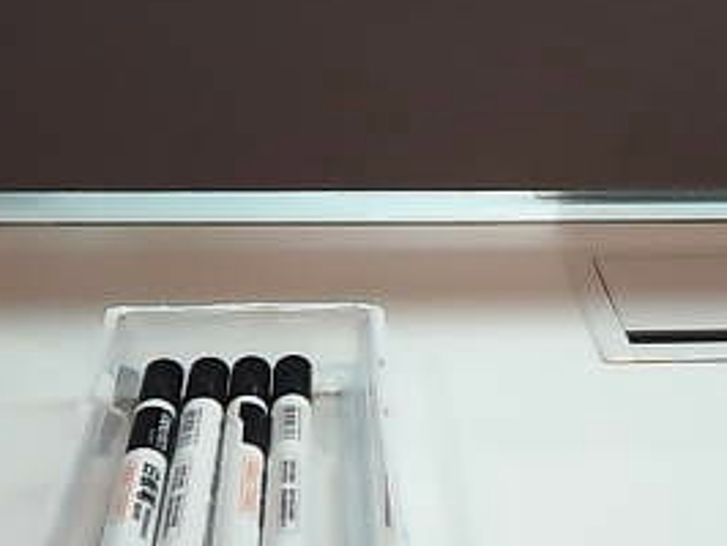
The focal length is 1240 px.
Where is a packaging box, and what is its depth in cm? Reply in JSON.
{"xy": [370, 443], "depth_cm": 42.0}
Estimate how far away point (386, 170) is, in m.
0.611
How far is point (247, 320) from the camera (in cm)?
48.3
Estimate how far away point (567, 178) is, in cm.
62.3
